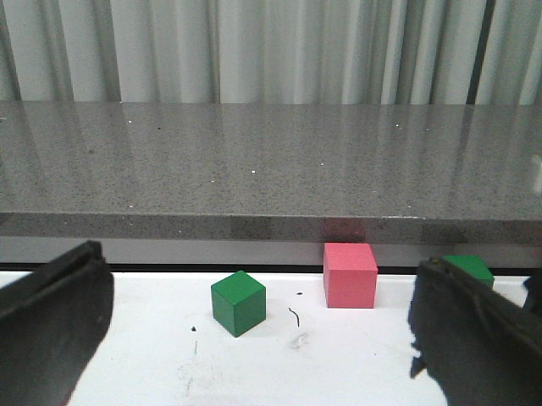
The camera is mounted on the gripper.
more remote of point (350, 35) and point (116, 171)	point (350, 35)
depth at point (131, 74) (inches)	44.3
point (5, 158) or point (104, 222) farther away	point (5, 158)
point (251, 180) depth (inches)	26.2
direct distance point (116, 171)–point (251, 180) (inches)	9.2
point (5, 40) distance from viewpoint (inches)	44.1
